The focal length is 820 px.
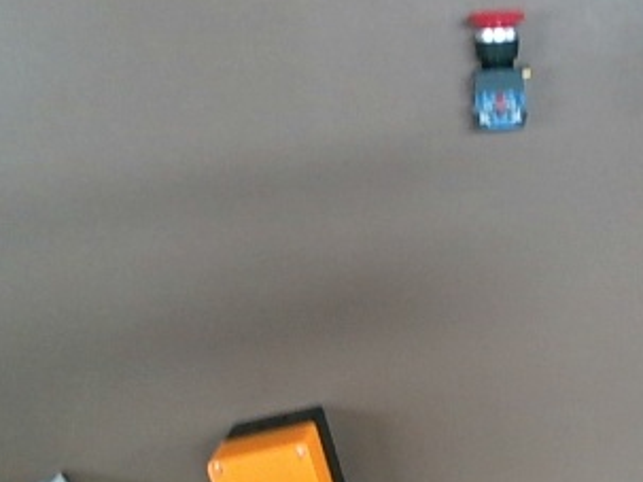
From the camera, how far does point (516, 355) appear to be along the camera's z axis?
1.938ft

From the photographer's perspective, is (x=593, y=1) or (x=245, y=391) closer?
(x=593, y=1)

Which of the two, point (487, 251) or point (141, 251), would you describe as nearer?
point (487, 251)

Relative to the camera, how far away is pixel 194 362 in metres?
0.637

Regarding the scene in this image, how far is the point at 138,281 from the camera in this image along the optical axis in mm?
630

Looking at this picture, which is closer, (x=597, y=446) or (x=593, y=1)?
(x=593, y=1)

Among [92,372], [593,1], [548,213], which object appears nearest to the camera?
[593,1]

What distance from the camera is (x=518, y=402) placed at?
1.965 ft

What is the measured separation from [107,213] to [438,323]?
0.823 ft

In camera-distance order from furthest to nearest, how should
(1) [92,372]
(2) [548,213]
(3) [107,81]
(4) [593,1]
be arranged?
1. (1) [92,372]
2. (3) [107,81]
3. (2) [548,213]
4. (4) [593,1]

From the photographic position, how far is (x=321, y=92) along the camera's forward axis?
573 millimetres

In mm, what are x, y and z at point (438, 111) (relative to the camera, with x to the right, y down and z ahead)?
(81, -90, 561)

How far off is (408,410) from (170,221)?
0.221 meters

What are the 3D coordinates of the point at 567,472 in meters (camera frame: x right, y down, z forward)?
(0.185, 0.175, 0.605)

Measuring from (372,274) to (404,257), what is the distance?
2.6 centimetres

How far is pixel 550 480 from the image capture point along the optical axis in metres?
0.609

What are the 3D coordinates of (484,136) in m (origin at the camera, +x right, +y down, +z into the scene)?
(0.113, -0.072, 0.559)

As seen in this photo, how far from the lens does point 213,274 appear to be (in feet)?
2.030

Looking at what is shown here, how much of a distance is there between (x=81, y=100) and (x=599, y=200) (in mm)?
370

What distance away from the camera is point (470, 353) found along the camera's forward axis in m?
0.597

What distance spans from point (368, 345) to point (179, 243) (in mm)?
155

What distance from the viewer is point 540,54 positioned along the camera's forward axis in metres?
0.539

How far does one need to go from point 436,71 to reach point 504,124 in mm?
62
